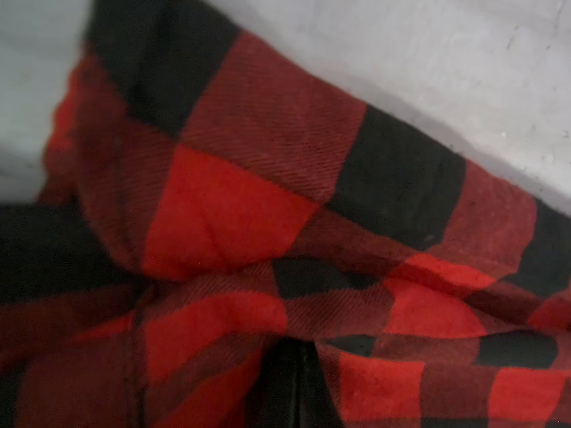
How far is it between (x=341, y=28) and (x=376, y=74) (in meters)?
0.02

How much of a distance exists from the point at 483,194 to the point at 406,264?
0.130 ft

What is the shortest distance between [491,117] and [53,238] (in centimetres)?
14.8

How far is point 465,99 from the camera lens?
0.08 m

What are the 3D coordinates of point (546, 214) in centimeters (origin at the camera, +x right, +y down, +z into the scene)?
(11.7, 0.0, 9.9)

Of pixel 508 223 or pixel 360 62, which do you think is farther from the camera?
pixel 508 223

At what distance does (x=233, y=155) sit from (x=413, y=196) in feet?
0.20

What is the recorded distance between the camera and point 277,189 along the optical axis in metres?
0.07

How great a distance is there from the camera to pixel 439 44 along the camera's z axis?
2.97 inches

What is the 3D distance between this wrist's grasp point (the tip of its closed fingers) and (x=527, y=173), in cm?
12.0

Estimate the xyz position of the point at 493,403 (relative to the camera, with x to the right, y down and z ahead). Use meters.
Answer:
(0.099, 0.084, 0.108)

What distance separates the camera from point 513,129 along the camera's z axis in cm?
9.0

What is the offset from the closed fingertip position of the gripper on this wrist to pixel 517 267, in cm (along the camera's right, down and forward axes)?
(9.4, -2.8, 0.2)

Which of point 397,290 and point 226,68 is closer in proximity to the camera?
point 226,68

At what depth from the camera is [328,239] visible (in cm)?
8.2

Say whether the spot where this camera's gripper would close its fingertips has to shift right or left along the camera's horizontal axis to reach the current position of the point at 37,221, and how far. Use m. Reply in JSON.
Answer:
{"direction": "left", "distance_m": 0.070}

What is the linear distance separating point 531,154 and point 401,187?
0.07 meters

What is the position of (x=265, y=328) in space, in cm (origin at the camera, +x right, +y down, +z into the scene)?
(-0.6, 3.2, 7.4)

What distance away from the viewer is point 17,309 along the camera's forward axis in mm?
68

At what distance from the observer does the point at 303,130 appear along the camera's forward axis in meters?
0.07

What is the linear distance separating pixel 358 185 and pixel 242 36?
51 millimetres

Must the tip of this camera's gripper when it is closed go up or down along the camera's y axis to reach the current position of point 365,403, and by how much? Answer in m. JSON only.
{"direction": "down", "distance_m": 0.021}

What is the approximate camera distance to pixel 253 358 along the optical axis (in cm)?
7.4

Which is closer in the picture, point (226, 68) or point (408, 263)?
point (226, 68)

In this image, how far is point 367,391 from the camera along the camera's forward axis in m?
0.09
